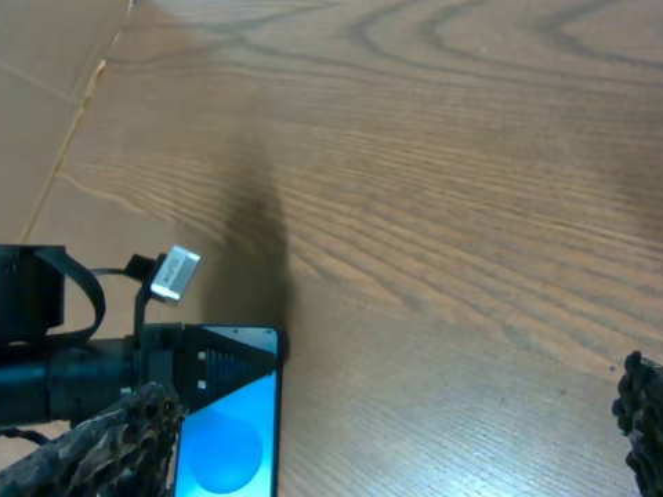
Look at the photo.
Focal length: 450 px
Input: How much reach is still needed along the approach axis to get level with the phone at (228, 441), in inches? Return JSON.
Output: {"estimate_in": 7.7}
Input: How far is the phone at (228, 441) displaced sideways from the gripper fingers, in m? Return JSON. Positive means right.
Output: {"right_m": -0.127}
